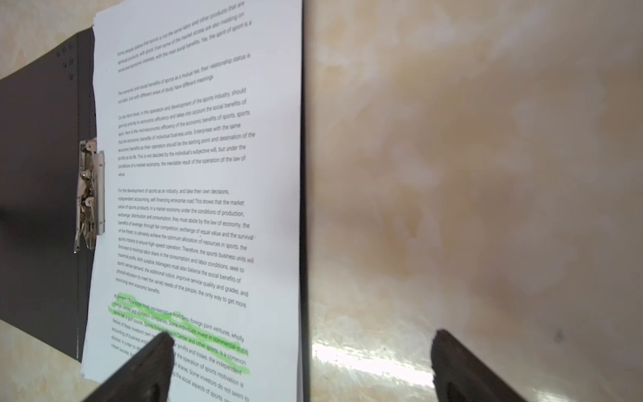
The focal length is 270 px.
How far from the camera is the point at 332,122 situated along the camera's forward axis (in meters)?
0.14

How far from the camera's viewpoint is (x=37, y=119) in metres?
0.29

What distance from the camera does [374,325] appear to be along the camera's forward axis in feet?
0.45

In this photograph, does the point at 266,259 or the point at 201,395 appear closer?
the point at 266,259

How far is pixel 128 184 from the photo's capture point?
0.689 feet

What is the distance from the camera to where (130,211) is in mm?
209

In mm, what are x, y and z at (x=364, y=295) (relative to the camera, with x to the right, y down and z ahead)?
(21, 44, 139)

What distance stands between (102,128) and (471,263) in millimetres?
294

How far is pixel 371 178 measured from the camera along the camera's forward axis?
0.449 feet

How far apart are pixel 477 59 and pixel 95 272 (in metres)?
0.32

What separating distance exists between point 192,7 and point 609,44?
22.6cm

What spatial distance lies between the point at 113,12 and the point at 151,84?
0.10m

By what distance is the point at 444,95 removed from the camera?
0.406 feet

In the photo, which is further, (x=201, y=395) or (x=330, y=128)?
(x=201, y=395)

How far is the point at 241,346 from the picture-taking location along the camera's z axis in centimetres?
16.6

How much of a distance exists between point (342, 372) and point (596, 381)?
0.322ft

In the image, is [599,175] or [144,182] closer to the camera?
[599,175]

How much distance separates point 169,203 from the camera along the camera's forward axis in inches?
7.48

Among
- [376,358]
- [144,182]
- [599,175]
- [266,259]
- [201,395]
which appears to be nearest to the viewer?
[599,175]

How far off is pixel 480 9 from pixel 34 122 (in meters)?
0.44

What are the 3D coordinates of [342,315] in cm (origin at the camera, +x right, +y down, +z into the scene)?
(1.0, 5.6, 14.4)

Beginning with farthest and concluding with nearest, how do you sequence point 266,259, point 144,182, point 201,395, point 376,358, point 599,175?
point 144,182 → point 201,395 → point 266,259 → point 376,358 → point 599,175

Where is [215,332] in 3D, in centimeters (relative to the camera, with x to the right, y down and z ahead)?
(-7.0, 8.0, 17.3)
